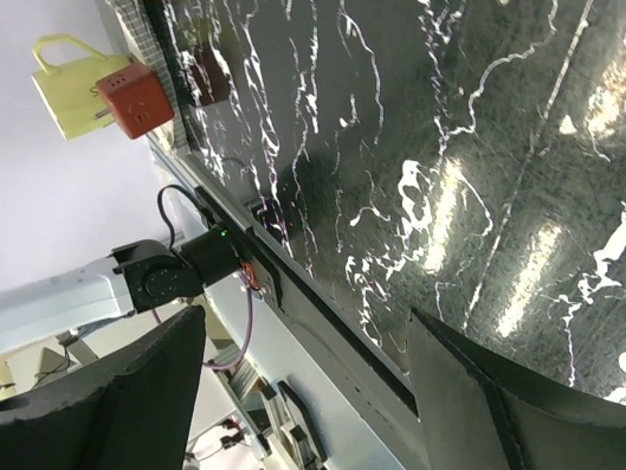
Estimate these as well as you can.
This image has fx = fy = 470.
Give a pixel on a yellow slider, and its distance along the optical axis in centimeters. I don't see any yellow slider in this image.
Where in the image can you see a yellow mug? [60, 69]
